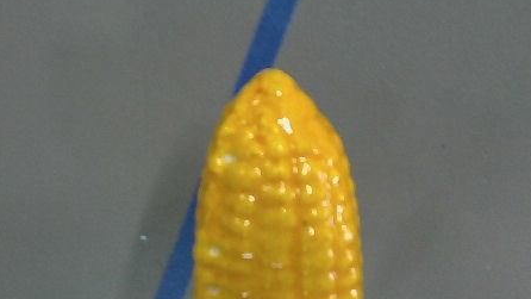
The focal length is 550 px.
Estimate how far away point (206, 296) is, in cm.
13.0
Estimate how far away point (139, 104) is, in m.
0.198
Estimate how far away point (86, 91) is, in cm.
19.8
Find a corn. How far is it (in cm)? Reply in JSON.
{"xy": [276, 253], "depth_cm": 12.5}
